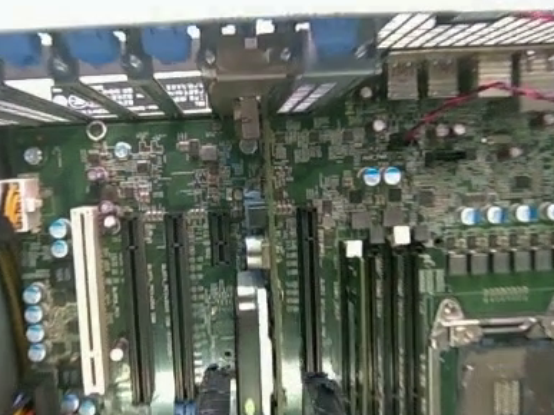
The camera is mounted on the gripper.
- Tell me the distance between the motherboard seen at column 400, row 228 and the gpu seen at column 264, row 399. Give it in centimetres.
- About 10.2 centimetres.
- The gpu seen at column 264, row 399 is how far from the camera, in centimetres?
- About 19.3 centimetres.
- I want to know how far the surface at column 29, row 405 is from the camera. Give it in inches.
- About 9.4 inches.
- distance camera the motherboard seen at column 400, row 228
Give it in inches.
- About 10.0 inches.
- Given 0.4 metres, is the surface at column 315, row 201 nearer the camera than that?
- Yes.
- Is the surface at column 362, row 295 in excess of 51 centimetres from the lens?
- No.
